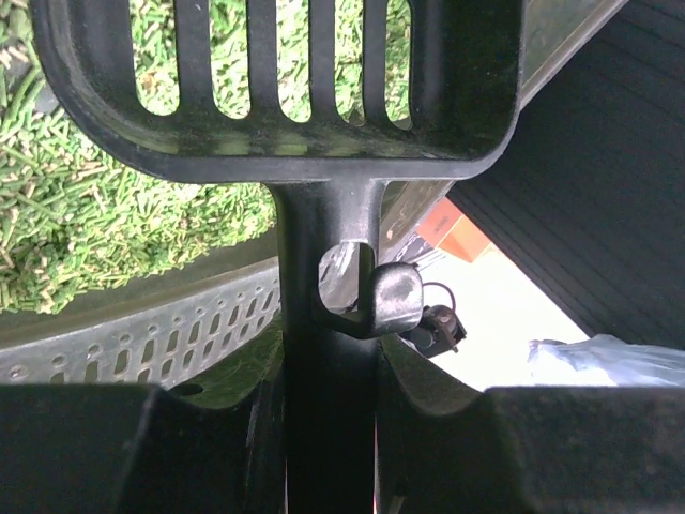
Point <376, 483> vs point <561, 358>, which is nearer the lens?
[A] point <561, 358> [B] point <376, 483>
B
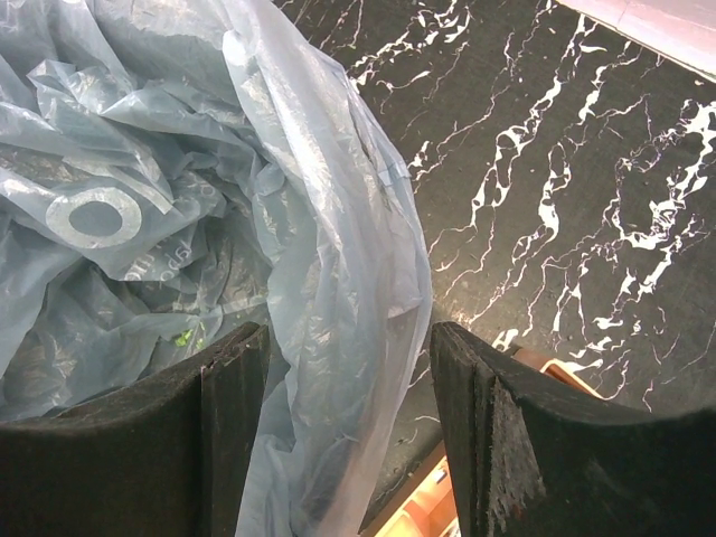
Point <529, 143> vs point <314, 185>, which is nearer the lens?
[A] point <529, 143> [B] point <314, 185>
B
